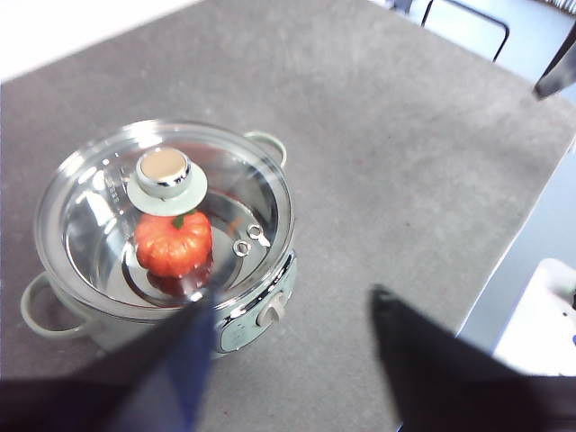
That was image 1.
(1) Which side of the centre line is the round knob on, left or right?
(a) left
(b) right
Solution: a
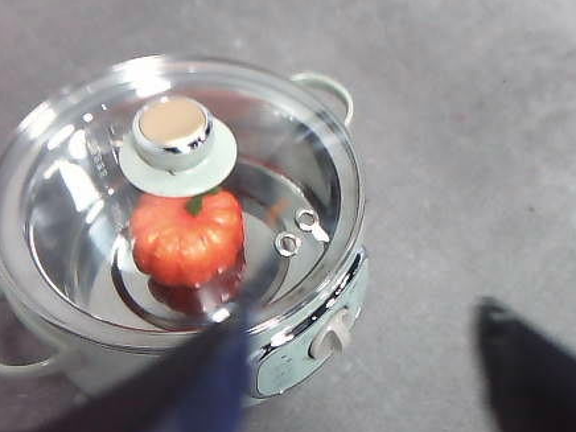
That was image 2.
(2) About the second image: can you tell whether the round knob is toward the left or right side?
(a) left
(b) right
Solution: a
